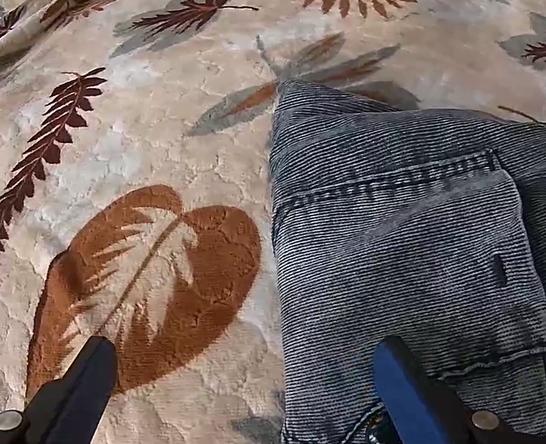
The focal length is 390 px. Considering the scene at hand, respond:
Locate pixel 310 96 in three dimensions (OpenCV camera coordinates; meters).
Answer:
(0.019, -0.061, 0.184)

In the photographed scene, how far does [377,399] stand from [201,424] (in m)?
0.08

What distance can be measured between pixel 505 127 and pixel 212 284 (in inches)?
6.08

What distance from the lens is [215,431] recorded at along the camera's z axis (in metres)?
0.15

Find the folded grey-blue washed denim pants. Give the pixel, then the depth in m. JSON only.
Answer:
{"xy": [465, 259], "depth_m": 0.126}

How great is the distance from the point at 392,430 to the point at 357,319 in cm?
4.0

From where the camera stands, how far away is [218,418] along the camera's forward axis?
150 mm

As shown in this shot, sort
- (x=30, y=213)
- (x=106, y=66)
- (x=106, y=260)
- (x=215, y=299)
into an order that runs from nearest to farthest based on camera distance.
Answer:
(x=215, y=299)
(x=106, y=260)
(x=30, y=213)
(x=106, y=66)

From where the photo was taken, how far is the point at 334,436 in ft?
0.37

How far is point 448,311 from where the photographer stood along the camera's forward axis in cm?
12.1

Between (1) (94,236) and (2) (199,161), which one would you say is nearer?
(1) (94,236)

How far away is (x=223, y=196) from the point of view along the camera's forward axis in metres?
0.22

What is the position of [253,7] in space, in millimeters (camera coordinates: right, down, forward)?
(-15, -211, 342)

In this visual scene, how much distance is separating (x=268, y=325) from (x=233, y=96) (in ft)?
0.56

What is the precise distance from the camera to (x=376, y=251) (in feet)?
0.45

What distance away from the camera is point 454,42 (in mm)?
278

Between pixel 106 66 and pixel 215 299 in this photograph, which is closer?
pixel 215 299

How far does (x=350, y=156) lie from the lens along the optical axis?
15.2 centimetres
